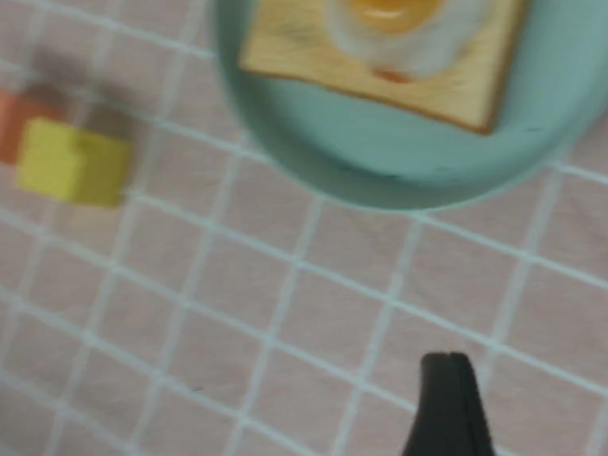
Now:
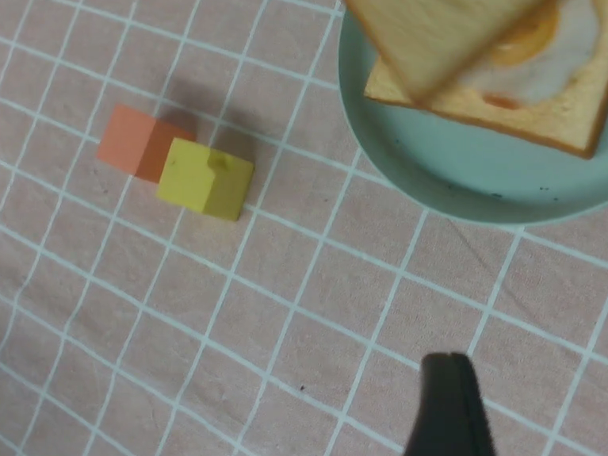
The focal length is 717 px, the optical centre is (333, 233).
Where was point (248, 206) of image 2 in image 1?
[125, 191]
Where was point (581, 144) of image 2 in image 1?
[477, 121]
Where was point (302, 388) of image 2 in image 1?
[197, 389]
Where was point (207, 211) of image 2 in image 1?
[75, 198]
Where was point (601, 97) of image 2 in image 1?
[499, 69]
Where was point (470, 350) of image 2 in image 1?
[374, 344]
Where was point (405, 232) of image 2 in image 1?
[299, 218]
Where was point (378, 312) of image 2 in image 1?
[274, 305]
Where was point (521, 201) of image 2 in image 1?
[420, 183]
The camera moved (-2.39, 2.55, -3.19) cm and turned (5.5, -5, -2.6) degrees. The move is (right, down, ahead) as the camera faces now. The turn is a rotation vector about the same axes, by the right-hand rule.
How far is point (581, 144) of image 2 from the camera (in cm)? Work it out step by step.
Match in image 1: (477, 121)
Lens distortion: small
With the camera's turn undone = (477, 121) rotated by (-5.5, 5, 2.6) degrees = (545, 197)
Disparity in y = 197 − 144 = 53 px
Pixels from centre = 197 − 233 = -36 px
Depth = (focal length × move down − pixels from centre × move ahead) / disparity = (717 × 2.55 − (-36) × (-3.19)) / 53 = (1828.35 − 114.84) / 53 = 1713.51 / 53 = 32.3 cm
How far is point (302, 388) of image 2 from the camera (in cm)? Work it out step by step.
Match in image 1: (197, 389)
Lens distortion: small
With the camera's turn undone = (197, 389) rotated by (-5.5, 5, 2.6) degrees = (250, 455)
Disparity in y = 455 − 388 = 67 px
Pixels from centre = 455 − 233 = 222 px
Depth = (focal length × move down − pixels from centre × move ahead) / disparity = (717 × 2.55 − 222 × (-3.19)) / 67 = (1828.35 − (-708.18)) / 67 = 2536.53 / 67 = 37.9 cm
